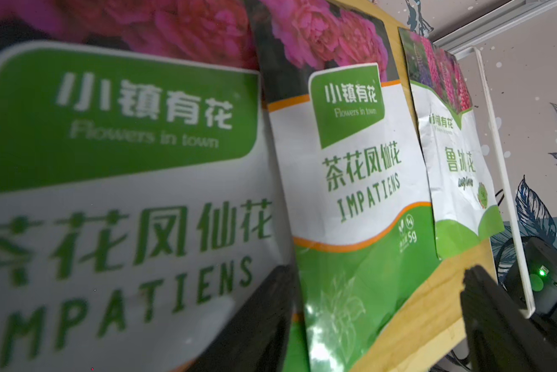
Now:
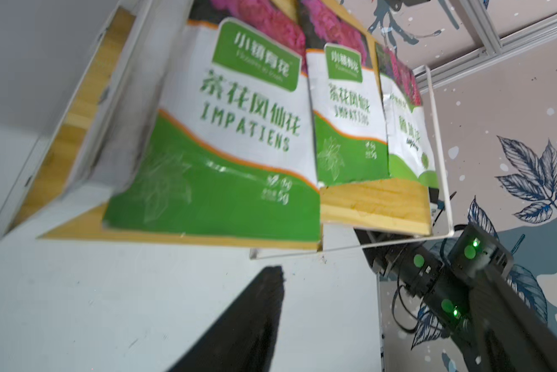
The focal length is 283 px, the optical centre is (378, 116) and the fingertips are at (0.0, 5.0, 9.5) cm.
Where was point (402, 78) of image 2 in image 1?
[442, 77]
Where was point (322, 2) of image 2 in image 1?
out of view
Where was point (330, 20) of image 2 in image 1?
[317, 19]
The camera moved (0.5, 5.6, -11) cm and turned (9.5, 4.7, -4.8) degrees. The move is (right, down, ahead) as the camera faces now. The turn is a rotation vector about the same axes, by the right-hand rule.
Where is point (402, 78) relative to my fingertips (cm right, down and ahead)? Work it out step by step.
Match in image 1: (442, 77)
Lens distortion: small
With the camera's turn undone = (442, 77) rotated by (-9.5, -4.7, 4.8) degrees = (419, 129)
Parallax in y = 129 - 78 = 51 px
Pixels from centre = 129 - 116 = 13 px
Depth = (focal length * move down - pixels from centre * move ahead) / parallax = (283 * 5.6 - 13 * (-11)) / 51 = (1584.8 - (-143)) / 51 = 1727.8 / 51 = 33.9 cm
Right of the camera: about 2.8 cm
Down from the camera: about -4.2 cm
From the fingertips = (right, down, depth) - fingertips = (2.8, -4.2, 33.9) - (0.0, 5.0, 9.5) = (2.8, -9.2, 24.4) cm
Would closing now pinch that exact spot? no
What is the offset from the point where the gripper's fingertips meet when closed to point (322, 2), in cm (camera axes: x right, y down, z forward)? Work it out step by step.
Match in image 1: out of view, so can't triangulate
Estimated depth: about 24.3 cm
Right of the camera: about -4.9 cm
Down from the camera: about -9.1 cm
From the fingertips = (right, down, depth) - fingertips = (-4.9, -9.1, 24.3) - (0.0, 5.0, 9.5) = (-4.9, -14.1, 14.8) cm
Would closing now pinch that exact spot? no
